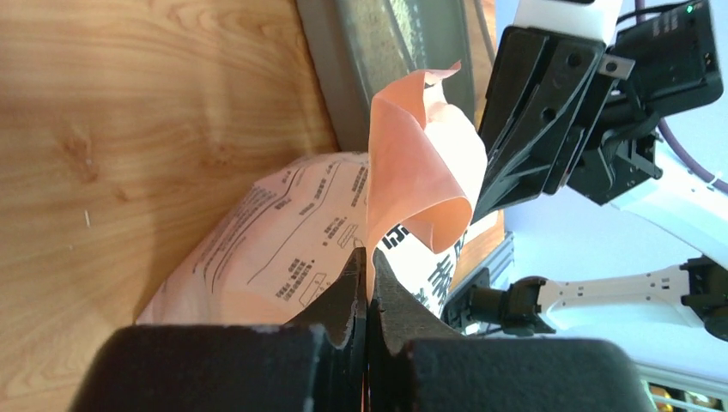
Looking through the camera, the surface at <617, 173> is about 31.8 centimetres away.
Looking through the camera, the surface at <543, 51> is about 22.4 centimetres away.
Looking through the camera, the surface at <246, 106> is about 30.2 centimetres away.
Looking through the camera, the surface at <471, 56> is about 49.9 centimetres away.
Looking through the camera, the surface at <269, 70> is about 31.9 centimetres away.
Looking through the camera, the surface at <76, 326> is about 21.3 centimetres away.
